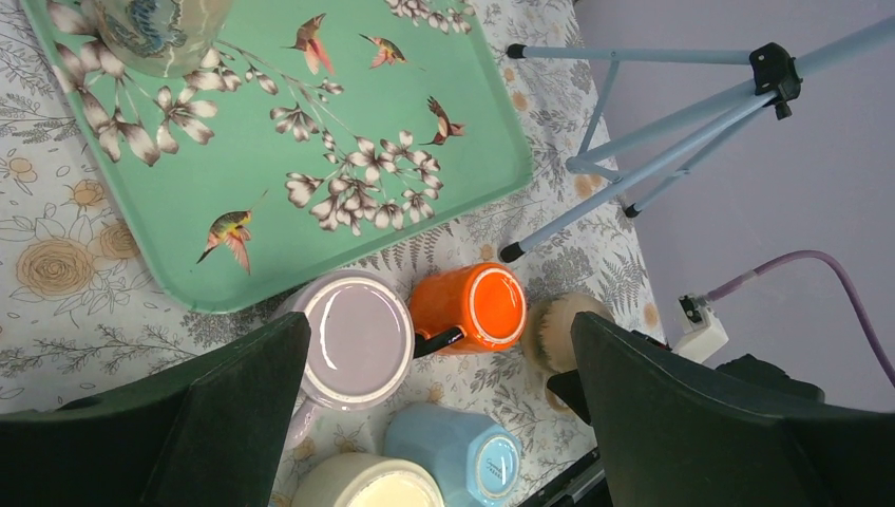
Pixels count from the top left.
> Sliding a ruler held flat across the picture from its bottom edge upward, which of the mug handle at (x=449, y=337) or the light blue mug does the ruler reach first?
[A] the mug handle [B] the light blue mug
B
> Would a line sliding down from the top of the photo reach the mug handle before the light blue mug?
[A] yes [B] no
A
